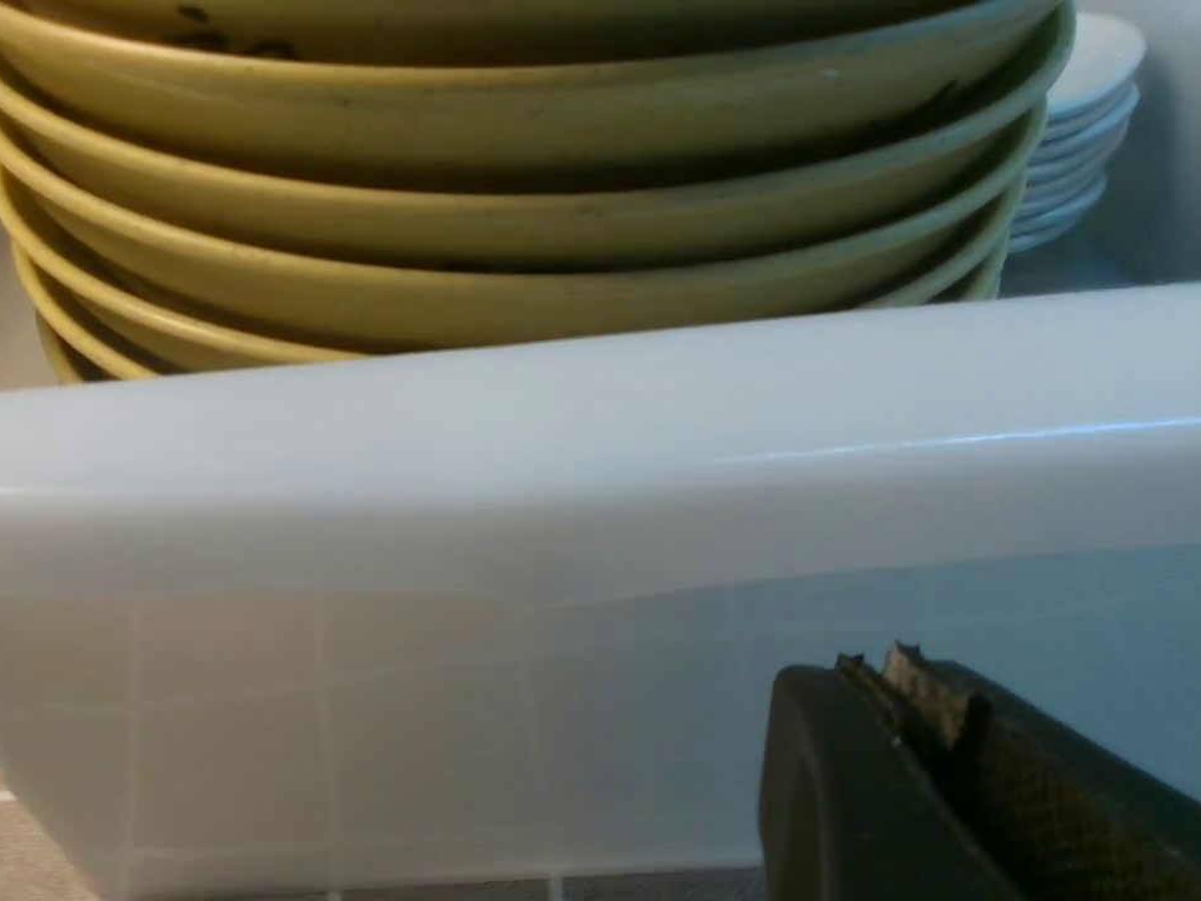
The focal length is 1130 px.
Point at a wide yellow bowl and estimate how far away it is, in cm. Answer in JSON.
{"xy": [592, 127], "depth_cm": 14.5}
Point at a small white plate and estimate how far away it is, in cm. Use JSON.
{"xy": [1110, 41], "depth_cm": 36.3}
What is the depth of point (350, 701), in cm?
19.0
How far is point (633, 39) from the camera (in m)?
0.141
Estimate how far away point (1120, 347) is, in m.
0.129
